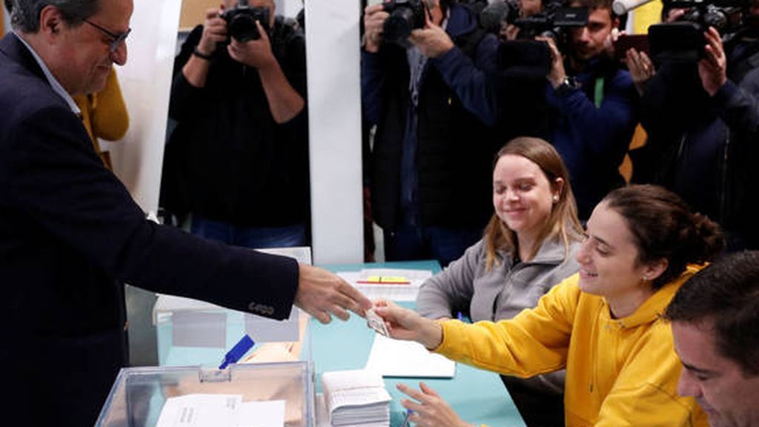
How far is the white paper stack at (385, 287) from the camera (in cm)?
257.1
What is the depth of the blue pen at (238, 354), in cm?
155.9
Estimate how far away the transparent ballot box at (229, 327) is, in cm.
167.9
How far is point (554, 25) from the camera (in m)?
2.828
